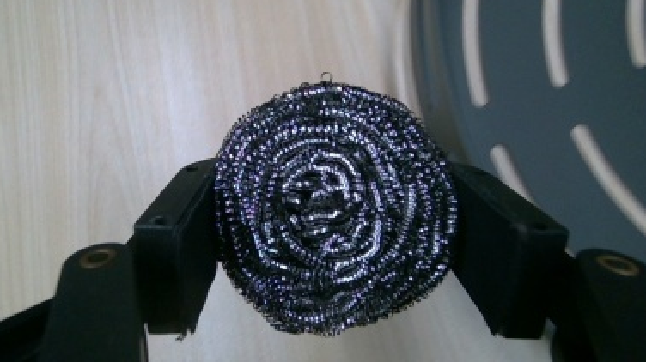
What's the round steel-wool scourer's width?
4.7 centimeters
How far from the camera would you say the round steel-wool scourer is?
7.0 centimeters
